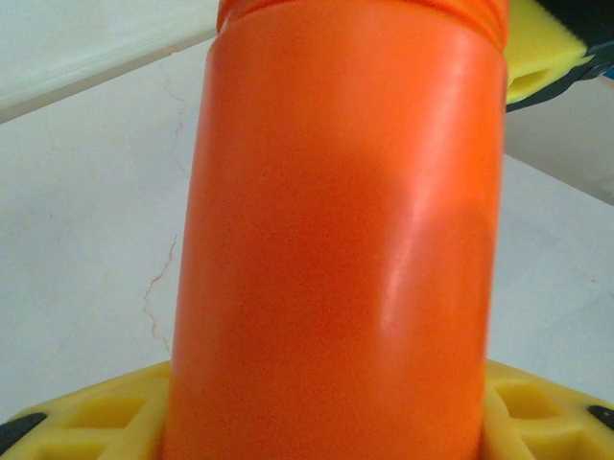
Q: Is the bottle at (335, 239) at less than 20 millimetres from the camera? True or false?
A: false
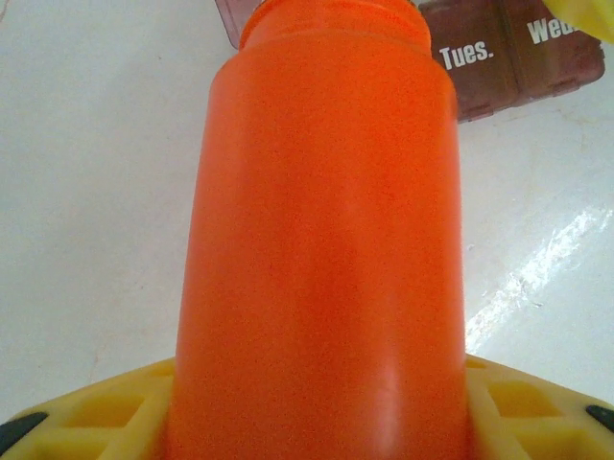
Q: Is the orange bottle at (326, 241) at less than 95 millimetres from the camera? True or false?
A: true
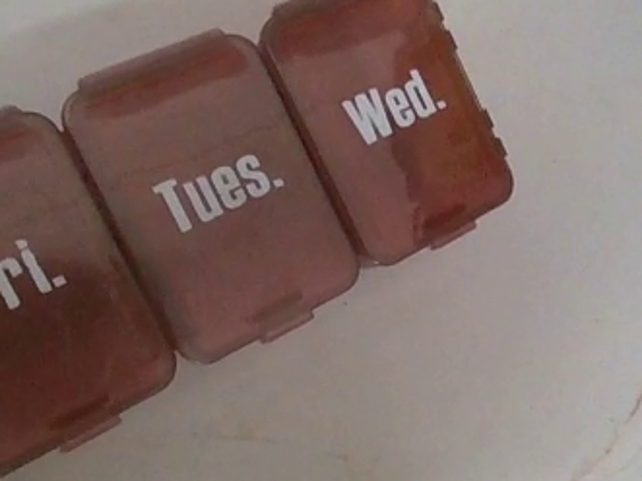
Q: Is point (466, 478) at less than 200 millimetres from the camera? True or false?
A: true
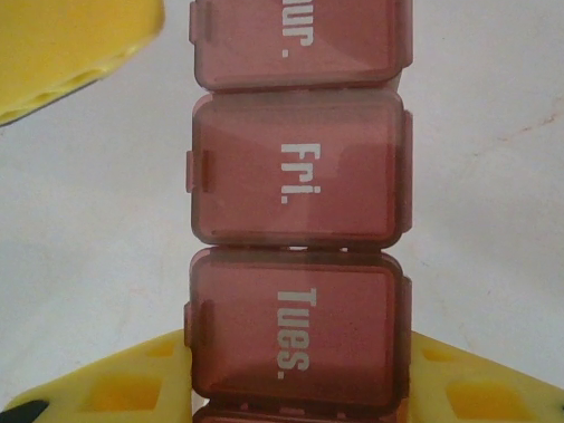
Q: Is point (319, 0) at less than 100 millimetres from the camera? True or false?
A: true
